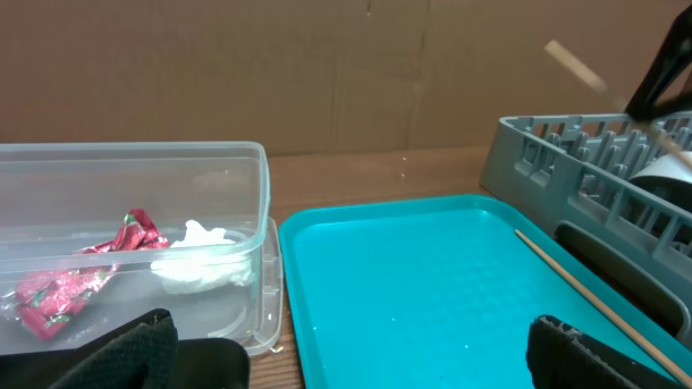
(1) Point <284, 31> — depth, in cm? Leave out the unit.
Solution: 53.6
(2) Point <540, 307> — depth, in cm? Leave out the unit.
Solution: 34.1
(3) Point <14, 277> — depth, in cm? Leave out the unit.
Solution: 23.3
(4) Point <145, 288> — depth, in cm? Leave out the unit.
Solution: 24.8
